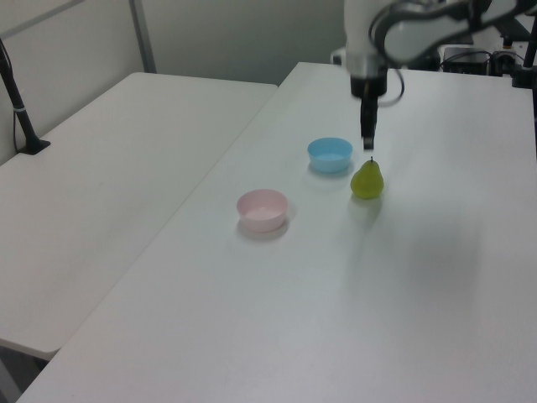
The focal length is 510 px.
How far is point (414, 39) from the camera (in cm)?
85.6
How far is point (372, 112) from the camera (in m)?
1.033
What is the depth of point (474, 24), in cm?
83.1
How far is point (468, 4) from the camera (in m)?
0.815
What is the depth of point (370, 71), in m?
1.008
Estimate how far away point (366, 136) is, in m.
1.061
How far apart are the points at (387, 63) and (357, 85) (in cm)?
7.2
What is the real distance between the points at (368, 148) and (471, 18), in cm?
34.5
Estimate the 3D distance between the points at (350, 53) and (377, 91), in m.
0.097
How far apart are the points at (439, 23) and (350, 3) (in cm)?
18.5
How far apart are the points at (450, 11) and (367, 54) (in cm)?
19.3
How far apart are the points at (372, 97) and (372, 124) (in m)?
0.055
